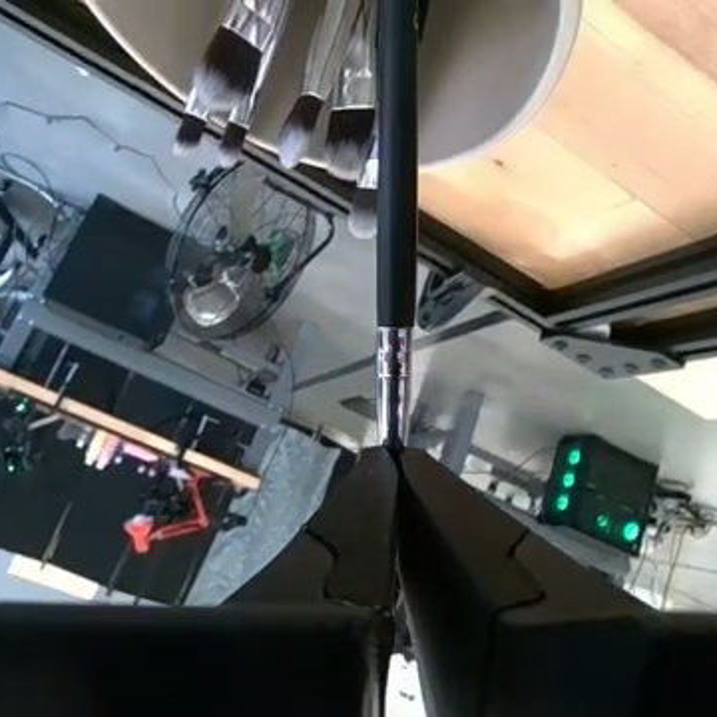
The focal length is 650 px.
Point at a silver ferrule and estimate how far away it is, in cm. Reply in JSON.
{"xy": [393, 337], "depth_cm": 10.5}
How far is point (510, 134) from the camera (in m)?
0.110
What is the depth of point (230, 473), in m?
2.826
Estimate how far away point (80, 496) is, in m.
3.512
